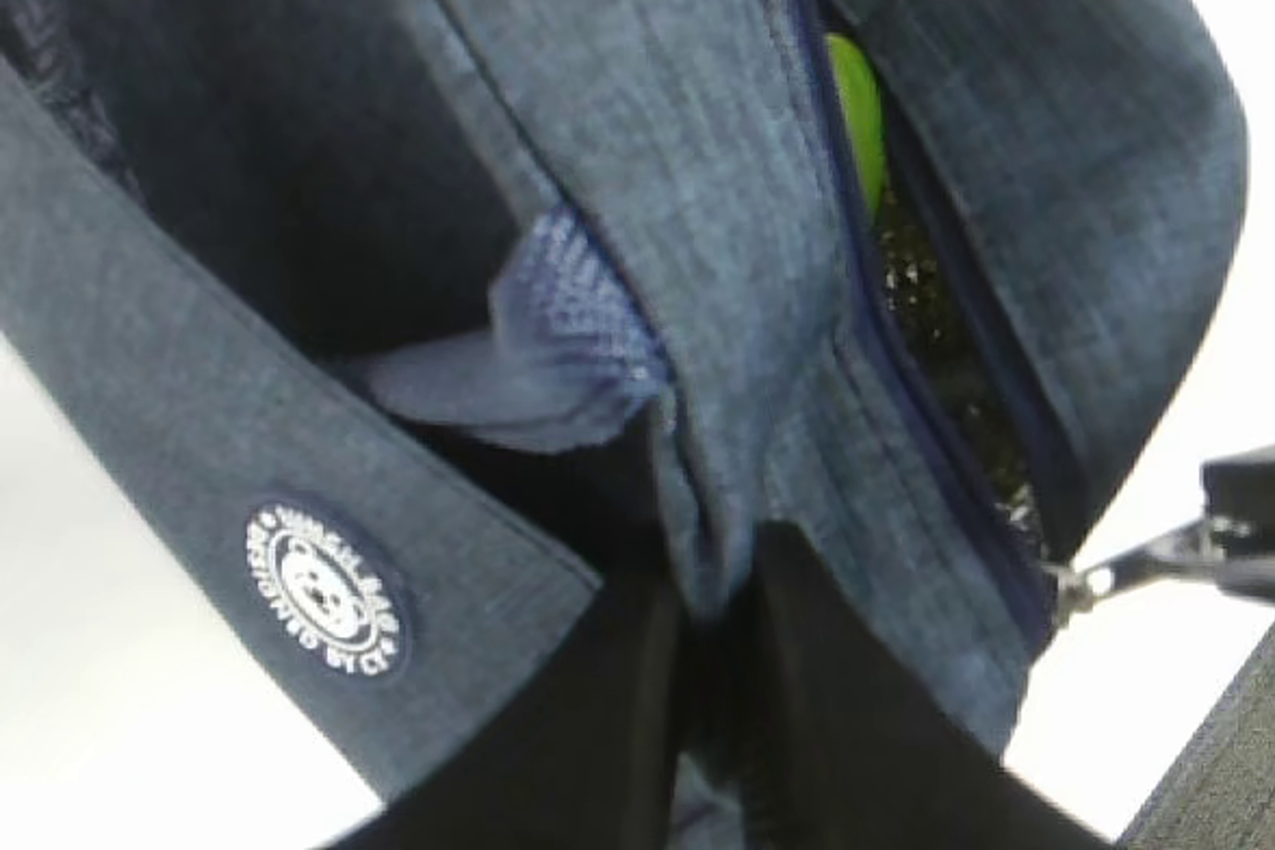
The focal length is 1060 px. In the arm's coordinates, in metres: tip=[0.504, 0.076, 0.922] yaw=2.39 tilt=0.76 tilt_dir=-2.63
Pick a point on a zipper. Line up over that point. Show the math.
Zipper: at (868, 319)
Going straight down, the gripper lands at: (518, 633)
Error right in the picture ≈ 0.011 m
Error up in the picture ≈ 0.026 m
Picture right, in the arm's axes = (cos(yaw), sin(yaw)) = (cos(2.39), sin(2.39)) = (-0.731, 0.683)
Picture up, in the arm's axes = (-sin(yaw), cos(yaw)) = (-0.683, -0.731)
Move = error right * picture right + error up * picture up = 0.011 * (-0.731, 0.683) + 0.026 * (-0.683, -0.731) = (-0.026, -0.011) m
New position = tip + move = (0.504, 0.076) + (-0.026, -0.011) = (0.478, 0.065) m
Length of the move = sqrt((-0.026)^2 + (-0.011)^2) = 0.028 m
Lined up before moving (within 0.02 m)? 0.028 >= 0.02, so no
